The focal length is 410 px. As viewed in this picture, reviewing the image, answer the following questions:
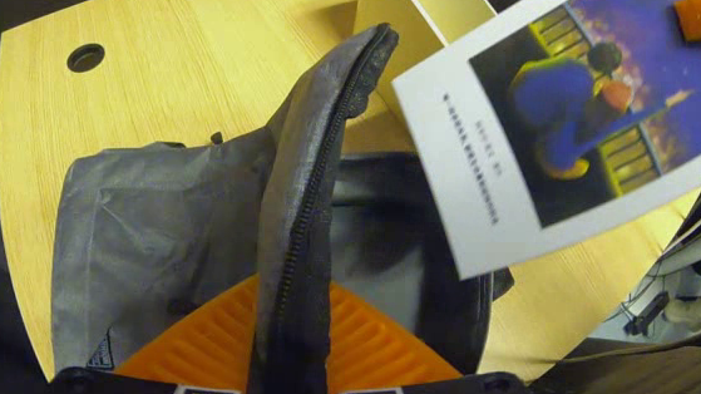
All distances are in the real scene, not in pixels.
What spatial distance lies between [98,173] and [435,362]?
14.00 inches

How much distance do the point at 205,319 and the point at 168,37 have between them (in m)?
0.485

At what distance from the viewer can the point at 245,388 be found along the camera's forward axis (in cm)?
8.5

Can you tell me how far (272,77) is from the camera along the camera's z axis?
455 millimetres

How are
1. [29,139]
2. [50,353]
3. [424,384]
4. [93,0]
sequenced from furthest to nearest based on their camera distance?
[93,0]
[29,139]
[50,353]
[424,384]

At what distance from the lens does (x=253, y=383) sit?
8.7 centimetres

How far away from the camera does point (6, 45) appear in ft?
1.282

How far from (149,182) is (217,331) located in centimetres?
28.2

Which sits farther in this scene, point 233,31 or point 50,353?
point 233,31

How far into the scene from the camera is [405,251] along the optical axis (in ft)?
1.216

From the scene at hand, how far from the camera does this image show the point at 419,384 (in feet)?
0.271

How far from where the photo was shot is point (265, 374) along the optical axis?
3.61 inches

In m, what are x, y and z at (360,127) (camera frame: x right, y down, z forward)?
(0.012, -0.089, 0.451)

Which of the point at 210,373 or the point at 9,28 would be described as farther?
the point at 9,28

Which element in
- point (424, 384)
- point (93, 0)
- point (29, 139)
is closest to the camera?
point (424, 384)

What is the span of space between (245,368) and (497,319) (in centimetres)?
37.7

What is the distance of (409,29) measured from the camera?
35.4 centimetres

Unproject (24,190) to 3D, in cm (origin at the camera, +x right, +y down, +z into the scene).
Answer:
(-35.2, 1.2, 33.6)

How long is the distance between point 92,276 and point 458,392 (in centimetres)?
32.4

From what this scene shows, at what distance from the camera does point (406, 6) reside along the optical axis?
335 millimetres

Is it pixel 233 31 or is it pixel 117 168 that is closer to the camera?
pixel 117 168

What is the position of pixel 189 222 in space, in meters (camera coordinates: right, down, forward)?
(-0.139, 0.030, 0.333)

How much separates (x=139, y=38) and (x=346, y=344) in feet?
1.718
